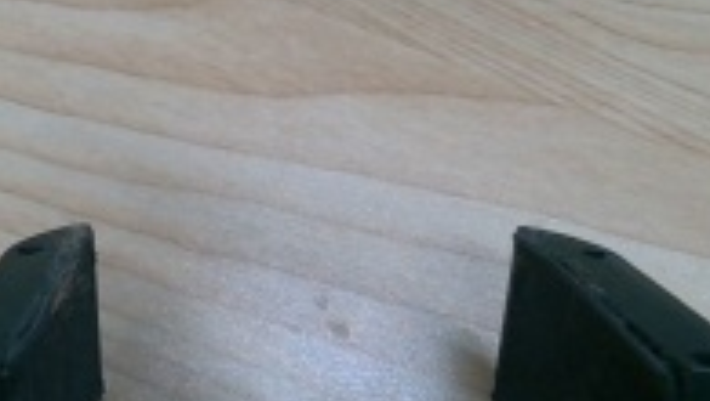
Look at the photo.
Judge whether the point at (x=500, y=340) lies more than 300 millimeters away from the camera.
no
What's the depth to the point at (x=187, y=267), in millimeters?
113 millimeters
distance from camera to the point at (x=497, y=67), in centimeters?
14.4 centimeters
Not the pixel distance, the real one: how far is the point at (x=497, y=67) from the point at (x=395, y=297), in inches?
1.9 inches
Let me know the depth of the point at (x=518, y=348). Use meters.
0.091 meters
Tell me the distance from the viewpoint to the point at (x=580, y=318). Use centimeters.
7.9 centimeters
